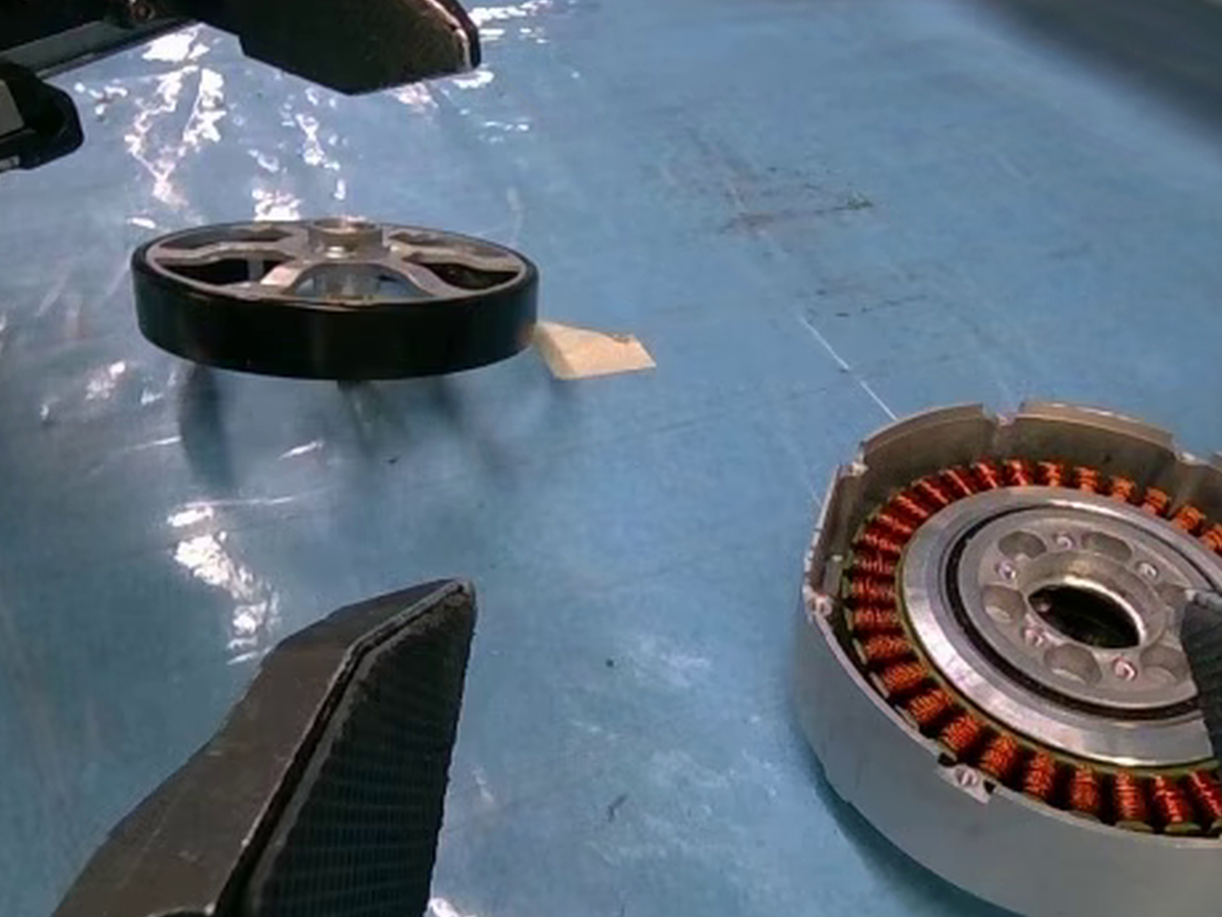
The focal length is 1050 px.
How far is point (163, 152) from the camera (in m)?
0.306
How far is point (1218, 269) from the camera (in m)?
0.314
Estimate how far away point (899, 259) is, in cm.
29.7
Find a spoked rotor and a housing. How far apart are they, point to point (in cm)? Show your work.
Spoked rotor: at (336, 296), depth ≈ 20.3 cm
Housing: at (1040, 641), depth ≈ 15.1 cm
Offset across the image ≈ 13.5 cm
Depth offset = 20.3 − 15.1 = 5.2 cm
Distance = √(offset across the image² + depth offset²) = √(13.5² + 5.2²) = 14.5 cm
